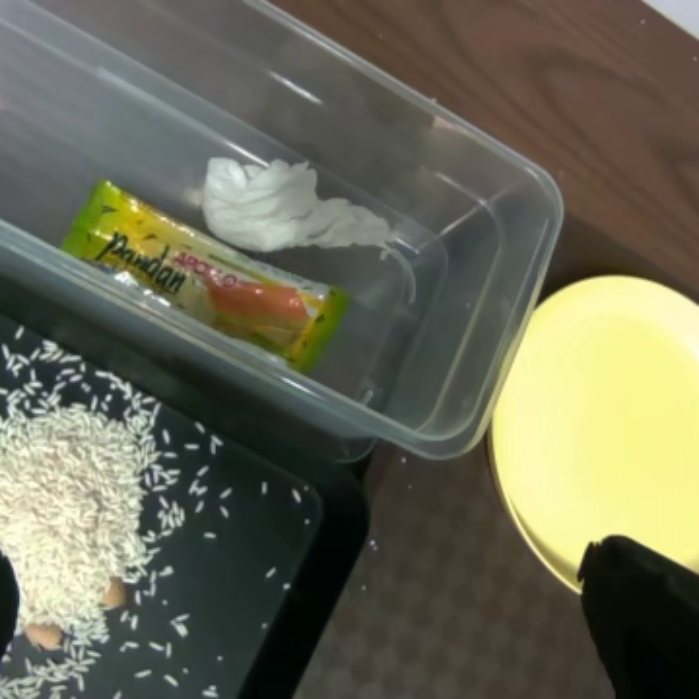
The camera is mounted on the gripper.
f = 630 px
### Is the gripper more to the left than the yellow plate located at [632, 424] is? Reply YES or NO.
YES.

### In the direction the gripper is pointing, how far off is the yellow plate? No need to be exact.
240 mm.

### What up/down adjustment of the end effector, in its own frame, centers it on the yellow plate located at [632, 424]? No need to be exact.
Down 128 mm.

